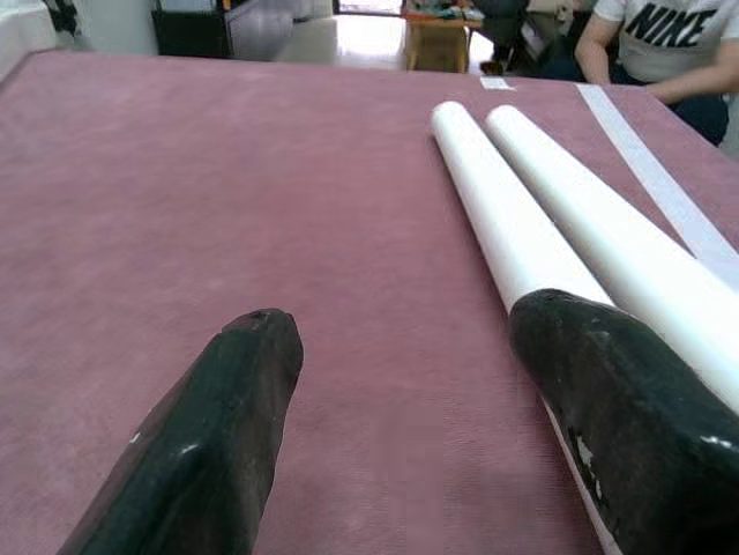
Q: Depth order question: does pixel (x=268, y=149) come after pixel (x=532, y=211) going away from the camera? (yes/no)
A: yes
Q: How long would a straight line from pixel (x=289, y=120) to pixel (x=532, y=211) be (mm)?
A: 255 mm
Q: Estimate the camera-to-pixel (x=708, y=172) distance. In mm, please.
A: 349 mm
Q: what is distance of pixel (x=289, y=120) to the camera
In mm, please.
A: 410 mm
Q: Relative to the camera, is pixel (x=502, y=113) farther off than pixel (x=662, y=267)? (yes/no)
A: yes
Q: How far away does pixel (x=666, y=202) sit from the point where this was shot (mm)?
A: 313 mm
